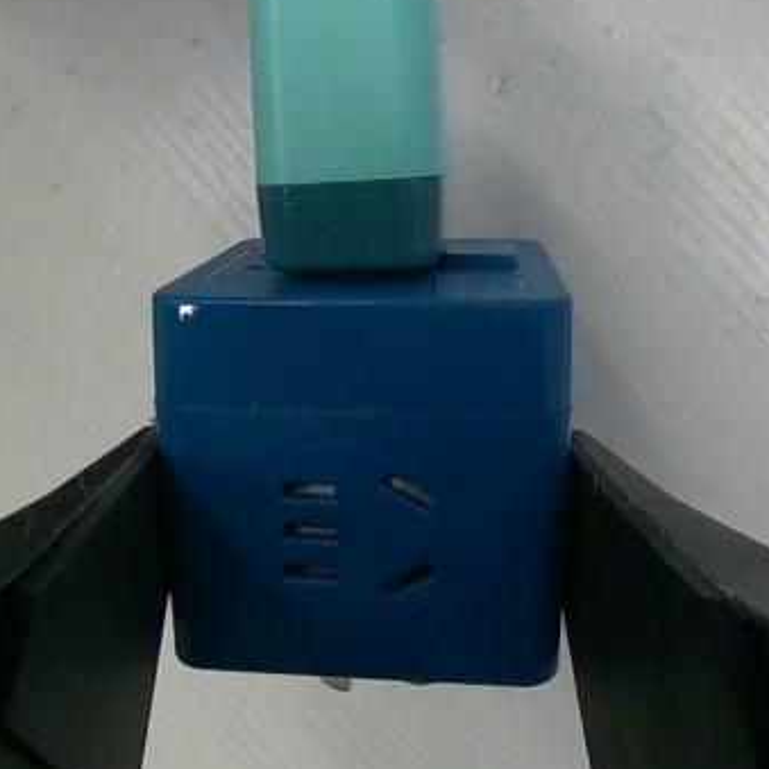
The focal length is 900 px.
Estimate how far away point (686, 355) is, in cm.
20.6
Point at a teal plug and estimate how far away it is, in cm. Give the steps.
Position in the image: (343, 17)
Edge pixels: (255, 112), (441, 103)
Span in the image = sqrt((441 - 255)^2 + (112 - 103)^2) = 186 px
Actual span: about 2.6 cm
Distance = focal length * actual span / span in the image = 900 * 2.6 / 186 = 12.6 cm
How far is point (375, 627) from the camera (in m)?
0.129
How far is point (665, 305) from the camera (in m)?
0.206
